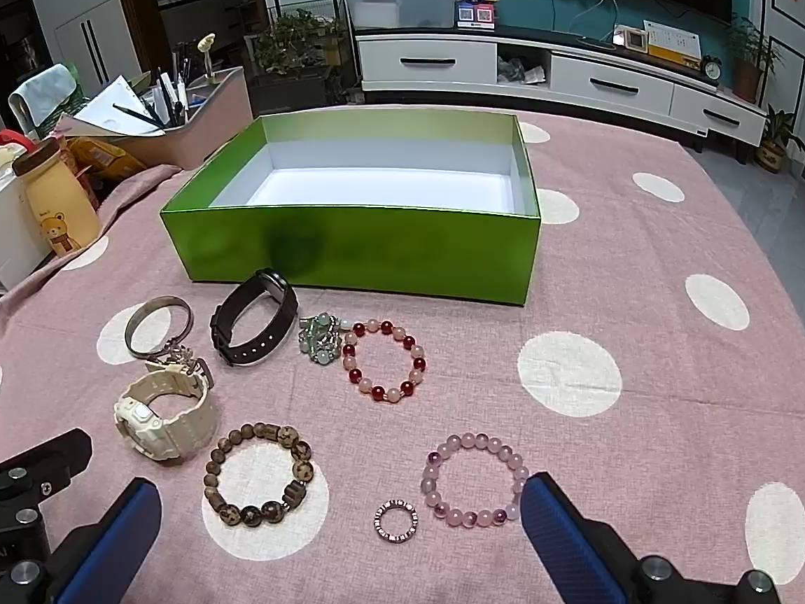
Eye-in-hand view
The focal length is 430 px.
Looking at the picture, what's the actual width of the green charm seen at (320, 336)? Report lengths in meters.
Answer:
Maybe 0.028 meters.
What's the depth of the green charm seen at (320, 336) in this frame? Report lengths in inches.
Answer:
The green charm seen at (320, 336) sits about 11.3 inches away.
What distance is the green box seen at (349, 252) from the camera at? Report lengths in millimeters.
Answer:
The camera is 291 millimeters from the green box seen at (349, 252).
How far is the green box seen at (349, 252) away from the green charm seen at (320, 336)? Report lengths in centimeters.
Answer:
Looks like 6.2 centimeters.
